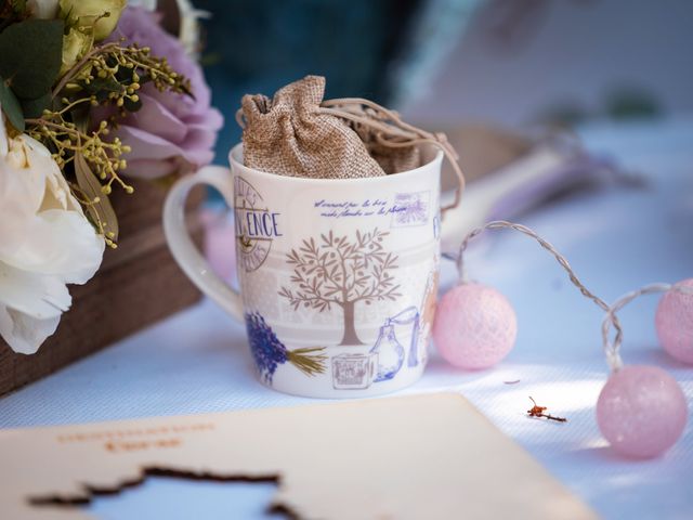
How far into the scene is point (262,371), counting from the camera?
I'd estimate 56.6 cm.
Could you check if the white mug is closer to the camera than 96 cm? Yes or no?
Yes
Report the depth value at the white fairy light ball at (474,326).
Roughly 56.1 cm from the viewpoint.
In the actual world, point (429,322) is how far from the burlap drawstring pouch at (331,137)?
It comes to 8.3 cm.
From the camera, how far is the mug rim?
53.0 cm from the camera.
What's the depth of point (295,314) in this frame?
54.1 cm, roughly.
